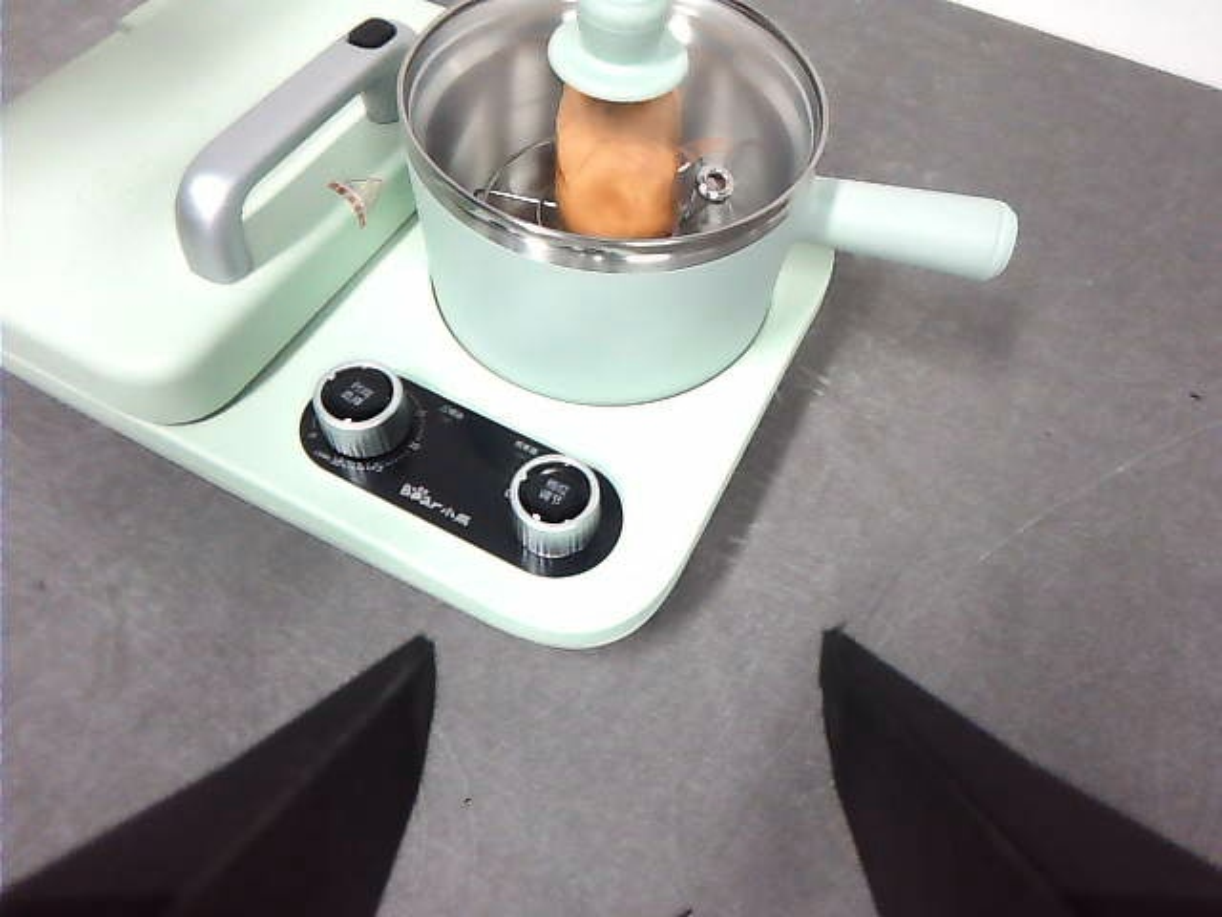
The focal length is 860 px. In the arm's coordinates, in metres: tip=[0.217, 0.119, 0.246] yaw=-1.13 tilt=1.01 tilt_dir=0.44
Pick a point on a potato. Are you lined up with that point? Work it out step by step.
Potato: pixel (615, 170)
Spot straight below the gripper: below the picture
Gap right in the picture ≈ -0.006 m
Gap up in the picture ≈ 0.227 m
Picture right, in the arm's axes = (cos(yaw), sin(yaw)) = (cos(-1.13), sin(-1.13)) = (0.427, -0.904)
Picture up, in the arm's axes = (-sin(yaw), cos(yaw)) = (0.904, 0.427)
Move = gap right * picture right + gap up * picture up = -0.006 * (0.427, -0.904) + 0.227 * (0.904, 0.427) = (0.203, 0.102) m
Goal = tip + move = (0.217, 0.119) + (0.203, 0.102) = (0.420, 0.221) m
Distance to move = sqrt(0.203^2 + 0.102^2) = 0.227 m
Lined up (within 0.02 m)? 0.227 >= 0.02, so no
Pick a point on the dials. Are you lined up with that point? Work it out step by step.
Dials: pixel (554, 501)
Spot straight below the gripper: below the picture
Gap right in the picture ≈ -0.026 m
Gap up in the picture ≈ 0.123 m
Picture right, in the arm's axes = (cos(yaw), sin(yaw)) = (cos(-1.13), sin(-1.13)) = (0.427, -0.904)
Picture up, in the arm's axes = (-sin(yaw), cos(yaw)) = (0.904, 0.427)
Move = gap right * picture right + gap up * picture up = -0.026 * (0.427, -0.904) + 0.123 * (0.904, 0.427) = (0.100, 0.076) m
Goal = tip + move = (0.217, 0.119) + (0.100, 0.076) = (0.317, 0.195) m
Distance to move = sqrt(0.100^2 + 0.076^2) = 0.126 m
Lined up (within 0.02 m)? 0.126 >= 0.02, so no
